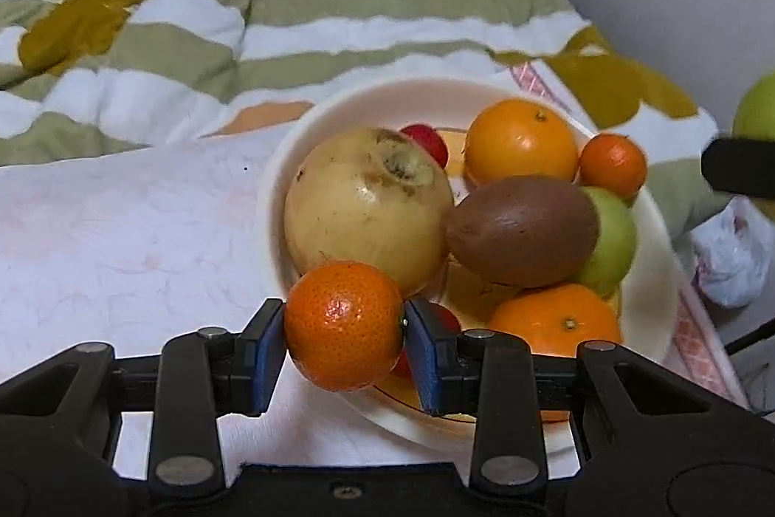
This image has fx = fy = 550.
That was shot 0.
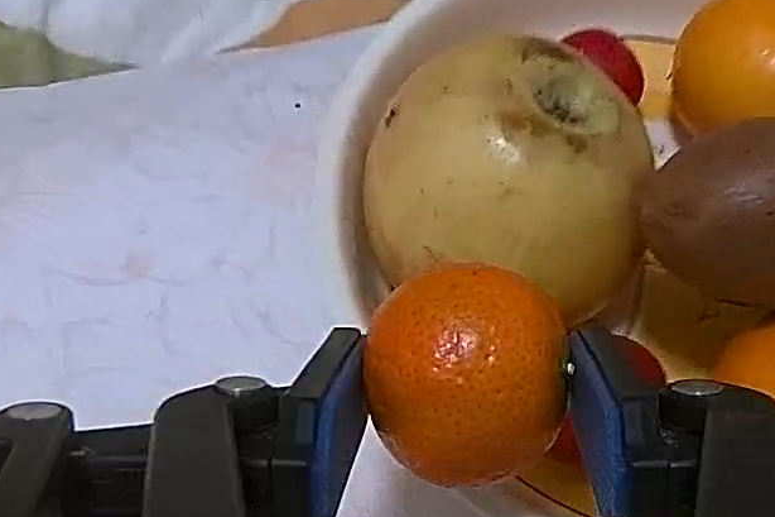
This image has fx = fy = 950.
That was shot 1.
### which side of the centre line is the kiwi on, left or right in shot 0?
Right.

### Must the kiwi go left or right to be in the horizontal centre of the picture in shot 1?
Left.

